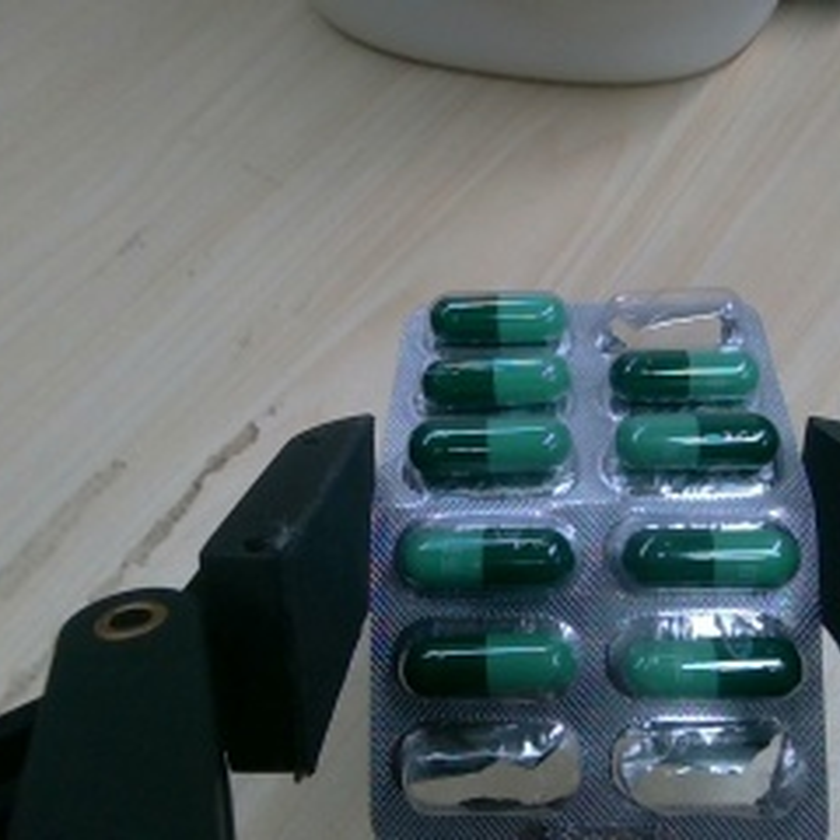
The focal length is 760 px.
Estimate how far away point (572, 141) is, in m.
0.25
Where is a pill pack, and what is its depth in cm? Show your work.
Location: (600, 705)
Endpoints: (372, 565), (813, 565)
Size in the image = 813 − 372 = 441 px
Real size ≈ 5.0 cm
Distance from the camera = focal length × real size / size in the image = 760 × 5.0 / 441 = 8.6 cm
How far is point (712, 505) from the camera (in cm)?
8.7
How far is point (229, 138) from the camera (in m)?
0.26
